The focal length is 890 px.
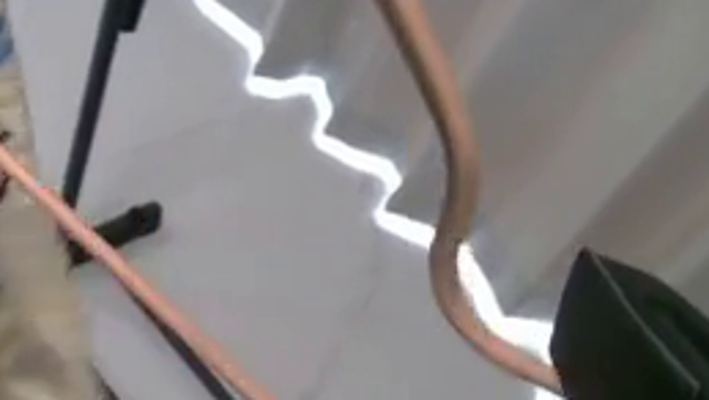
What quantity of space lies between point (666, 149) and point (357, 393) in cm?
54.5

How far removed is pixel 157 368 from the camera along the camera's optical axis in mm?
1230

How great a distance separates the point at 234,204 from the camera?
4.829 feet

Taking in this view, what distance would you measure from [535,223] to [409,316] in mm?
333

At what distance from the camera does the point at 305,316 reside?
138.8 cm

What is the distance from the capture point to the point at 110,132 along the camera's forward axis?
58.18 inches

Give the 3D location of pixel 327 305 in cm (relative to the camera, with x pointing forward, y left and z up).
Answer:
(141.3, 4.5, -16.6)

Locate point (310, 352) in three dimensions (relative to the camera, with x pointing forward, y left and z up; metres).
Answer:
(1.352, 0.067, -0.231)

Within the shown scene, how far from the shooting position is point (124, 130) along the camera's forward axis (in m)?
1.495

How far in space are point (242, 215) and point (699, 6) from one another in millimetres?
732

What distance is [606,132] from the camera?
42.99 inches

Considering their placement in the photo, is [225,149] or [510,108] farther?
[225,149]

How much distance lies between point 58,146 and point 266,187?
0.355 m

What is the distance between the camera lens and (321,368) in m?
1.342

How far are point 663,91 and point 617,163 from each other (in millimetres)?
94

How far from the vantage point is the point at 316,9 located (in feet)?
4.756

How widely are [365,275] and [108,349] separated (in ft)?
1.445

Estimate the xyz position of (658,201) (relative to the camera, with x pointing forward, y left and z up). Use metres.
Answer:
(1.084, -0.330, -0.006)

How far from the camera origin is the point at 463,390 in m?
1.397
